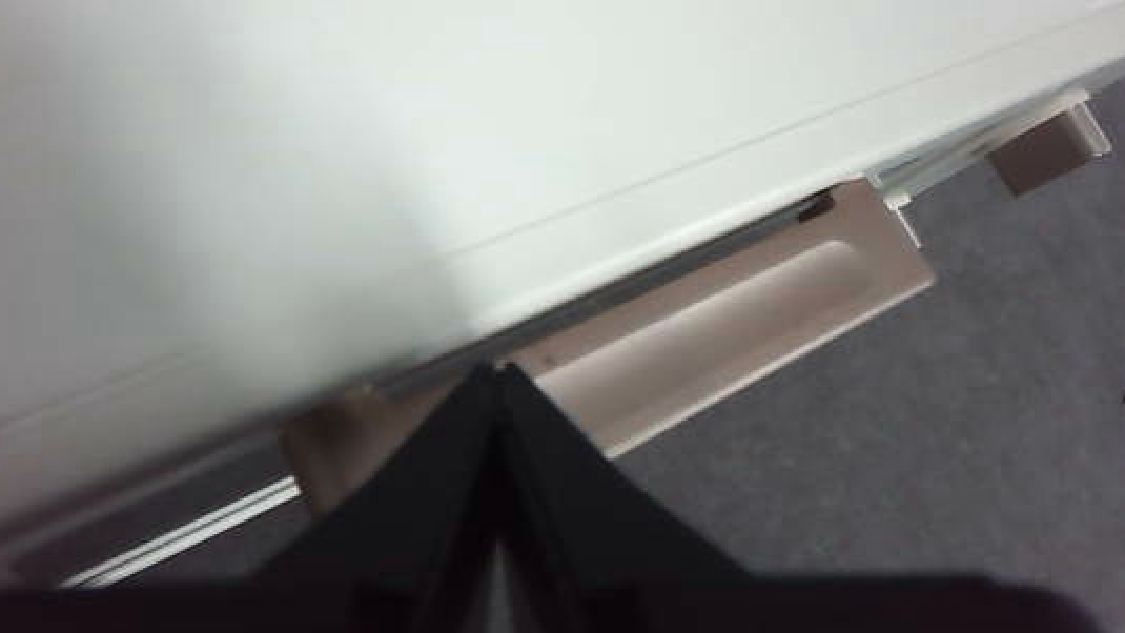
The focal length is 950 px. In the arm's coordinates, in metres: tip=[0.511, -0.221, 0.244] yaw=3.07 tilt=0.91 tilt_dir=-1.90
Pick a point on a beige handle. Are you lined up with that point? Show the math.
Beige handle: at (732, 329)
Spot straight below the gripper: (459, 469)
Offset right in the image ≈ 0.053 m
Offset up in the image ≈ 0.031 m
Image right, in the arm's axes = (cos(yaw), sin(yaw)) = (cos(3.07), sin(3.07)) = (-0.997, 0.072)
Image up, in the arm's axes = (-sin(yaw), cos(yaw)) = (-0.072, -0.997)
Move = offset right * image right + offset up * image up = 0.053 * (-0.997, 0.072) + 0.031 * (-0.072, -0.997) = (-0.055, -0.027) m
Goal = tip + move = (0.511, -0.221) + (-0.055, -0.027) = (0.456, -0.248) m
Length of the move = sqrt((-0.055)^2 + (-0.027)^2) = 0.061 m
Lined up (within 0.02 m)? 0.061 >= 0.02, so no
